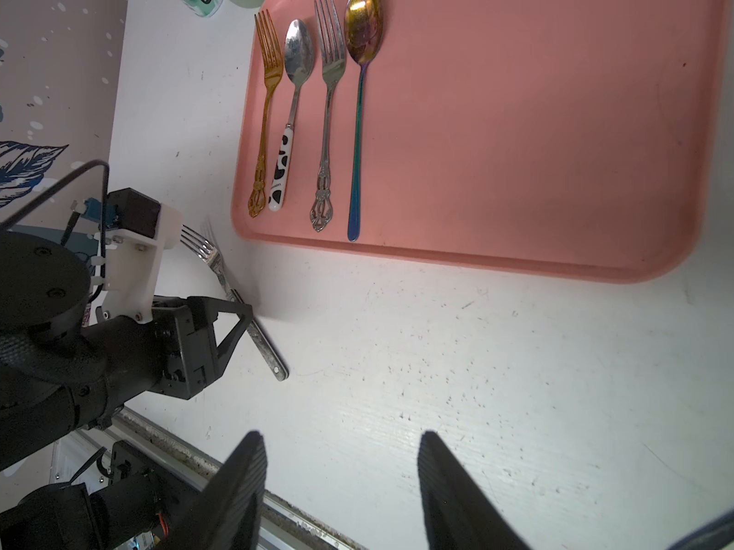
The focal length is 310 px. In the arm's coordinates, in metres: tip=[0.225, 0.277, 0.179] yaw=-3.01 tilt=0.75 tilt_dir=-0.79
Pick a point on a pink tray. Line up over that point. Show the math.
Pink tray: at (539, 109)
Going straight down, the gripper lands at: (448, 364)
Gap right in the picture: about 0.070 m
Gap up in the picture: about 0.175 m
Picture right, in the arm's axes = (cos(yaw), sin(yaw)) = (cos(-3.01), sin(-3.01)) = (-0.991, -0.131)
Picture up, in the arm's axes = (-sin(yaw), cos(yaw)) = (0.131, -0.991)
Move = gap right * picture right + gap up * picture up = 0.070 * (-0.991, -0.131) + 0.175 * (0.131, -0.991) = (-0.046, -0.183) m
New position = tip + move = (0.225, 0.277) + (-0.046, -0.183) = (0.179, 0.094) m
Length of the move = sqrt((-0.046)^2 + (-0.183)^2) = 0.189 m
Lined up before the move (within 0.02 m)? 0.189 >= 0.02, so no
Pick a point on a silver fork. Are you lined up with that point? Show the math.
Silver fork: at (328, 19)
Going straight down, the gripper lands at: (448, 364)
Gap right in the picture: about -0.108 m
Gap up in the picture: about 0.318 m
Picture right, in the arm's axes = (cos(yaw), sin(yaw)) = (cos(-3.01), sin(-3.01)) = (-0.991, -0.131)
Picture up, in the arm's axes = (-sin(yaw), cos(yaw)) = (0.131, -0.991)
Move = gap right * picture right + gap up * picture up = -0.108 * (-0.991, -0.131) + 0.318 * (0.131, -0.991) = (0.149, -0.301) m
New position = tip + move = (0.225, 0.277) + (0.149, -0.301) = (0.374, -0.024) m
Length of the move = sqrt(0.149^2 + (-0.301)^2) = 0.336 m
Lined up (within 0.02 m)? 0.336 >= 0.02, so no
